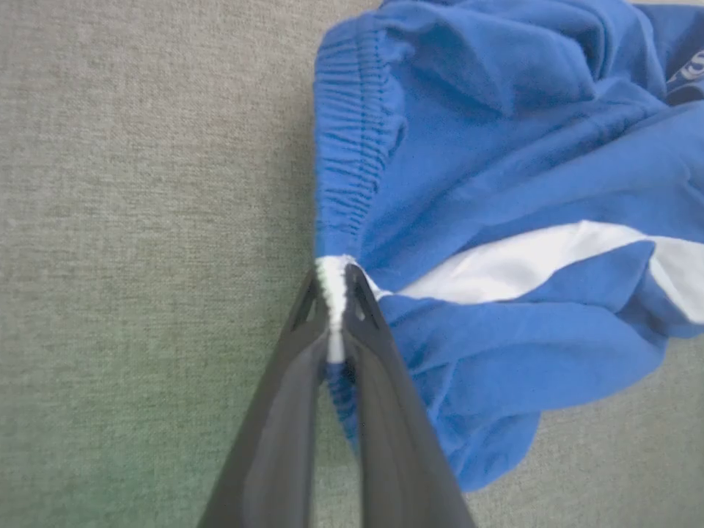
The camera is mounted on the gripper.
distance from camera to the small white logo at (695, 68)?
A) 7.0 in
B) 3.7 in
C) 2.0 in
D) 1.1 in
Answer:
A
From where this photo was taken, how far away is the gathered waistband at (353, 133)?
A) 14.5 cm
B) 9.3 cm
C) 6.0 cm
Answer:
B
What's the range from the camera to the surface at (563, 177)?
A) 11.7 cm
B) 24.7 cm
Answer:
A
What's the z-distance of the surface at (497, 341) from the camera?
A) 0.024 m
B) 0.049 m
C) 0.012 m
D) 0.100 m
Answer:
D
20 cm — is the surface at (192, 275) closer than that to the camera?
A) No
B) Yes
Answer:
B
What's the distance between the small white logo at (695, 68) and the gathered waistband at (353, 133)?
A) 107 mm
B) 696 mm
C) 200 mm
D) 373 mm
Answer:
C
